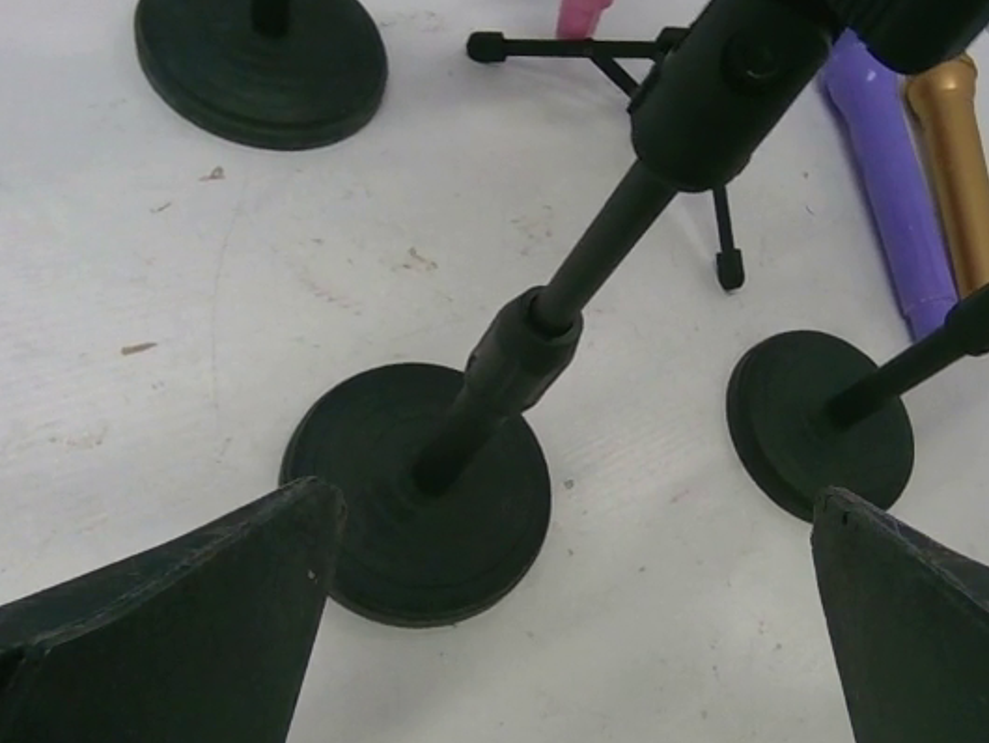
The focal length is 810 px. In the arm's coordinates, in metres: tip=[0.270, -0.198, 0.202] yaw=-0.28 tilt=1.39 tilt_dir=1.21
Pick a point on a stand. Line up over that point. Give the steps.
Stand: at (260, 49)
Where the gripper would land: (391, 670)
Error right in the picture ≈ -0.102 m
Error up in the picture ≈ 0.269 m
Picture right, in the arm's axes = (cos(yaw), sin(yaw)) = (cos(-0.28), sin(-0.28)) = (0.961, -0.276)
Picture up, in the arm's axes = (-sin(yaw), cos(yaw)) = (0.276, 0.961)
Move = error right × picture right + error up × picture up = -0.102 × (0.961, -0.276) + 0.269 × (0.276, 0.961) = (-0.024, 0.287) m
Target = tip + move = (0.270, -0.198) + (-0.024, 0.287) = (0.246, 0.089) m
Distance to move = √((-0.024)² + 0.287²) = 0.288 m
Lined up to begin with (within 0.02 m)? 0.288 ≥ 0.02, so no
